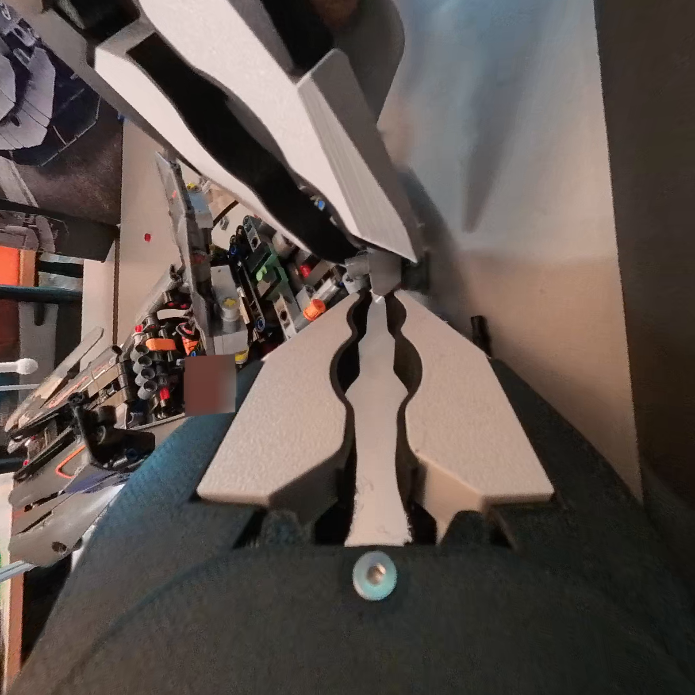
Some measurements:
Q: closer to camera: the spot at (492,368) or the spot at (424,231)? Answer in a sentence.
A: Of the spot at (492,368) and the spot at (424,231), the camera is closer to the spot at (492,368).
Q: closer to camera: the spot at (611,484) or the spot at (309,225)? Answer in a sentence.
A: Of the spot at (611,484) and the spot at (309,225), the camera is closer to the spot at (611,484).
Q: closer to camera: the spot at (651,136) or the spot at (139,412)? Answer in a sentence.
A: Of the spot at (651,136) and the spot at (139,412), the camera is closer to the spot at (651,136).
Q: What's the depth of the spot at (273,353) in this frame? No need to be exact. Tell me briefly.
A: The spot at (273,353) is at a depth of 10 centimetres.
